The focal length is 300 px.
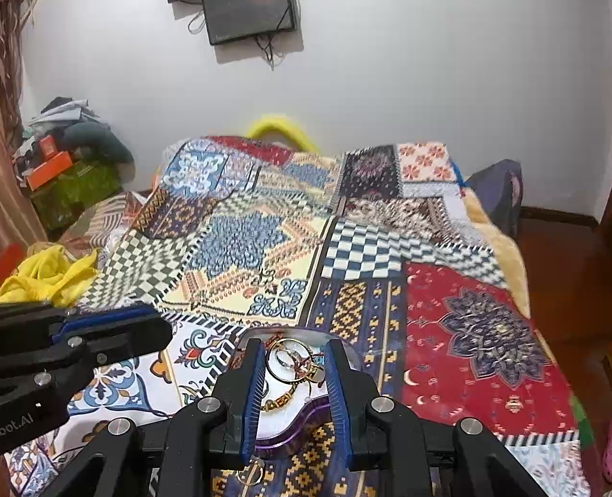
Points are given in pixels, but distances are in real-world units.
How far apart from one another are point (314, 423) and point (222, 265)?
221mm

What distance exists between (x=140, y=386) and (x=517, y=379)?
31.7cm

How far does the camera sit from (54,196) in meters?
1.15

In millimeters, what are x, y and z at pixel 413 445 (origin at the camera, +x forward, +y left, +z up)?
(58, -28, -48)

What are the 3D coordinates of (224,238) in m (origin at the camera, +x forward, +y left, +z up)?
(0.379, 0.106, 0.014)

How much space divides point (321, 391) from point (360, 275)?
0.15 metres

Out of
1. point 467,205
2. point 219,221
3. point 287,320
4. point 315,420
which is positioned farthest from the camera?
point 467,205

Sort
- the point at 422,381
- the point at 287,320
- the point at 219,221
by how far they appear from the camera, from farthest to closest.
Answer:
1. the point at 219,221
2. the point at 287,320
3. the point at 422,381

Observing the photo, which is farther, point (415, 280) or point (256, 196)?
point (256, 196)

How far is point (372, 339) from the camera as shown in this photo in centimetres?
23.2

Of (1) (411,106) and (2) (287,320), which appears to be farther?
(1) (411,106)

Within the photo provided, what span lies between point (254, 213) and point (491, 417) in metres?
0.38

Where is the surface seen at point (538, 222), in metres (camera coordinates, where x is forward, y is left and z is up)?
(1.380, -1.405, 0.195)

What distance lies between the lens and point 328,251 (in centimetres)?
33.4

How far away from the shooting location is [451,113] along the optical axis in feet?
3.85

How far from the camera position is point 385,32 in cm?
100.8

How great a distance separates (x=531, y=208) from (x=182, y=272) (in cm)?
182.6

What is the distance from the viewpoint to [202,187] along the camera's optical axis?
0.60m

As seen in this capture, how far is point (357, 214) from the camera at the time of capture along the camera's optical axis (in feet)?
1.84

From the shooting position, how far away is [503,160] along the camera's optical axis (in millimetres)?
1122

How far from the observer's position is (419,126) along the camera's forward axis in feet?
4.09

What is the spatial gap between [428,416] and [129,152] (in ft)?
6.15
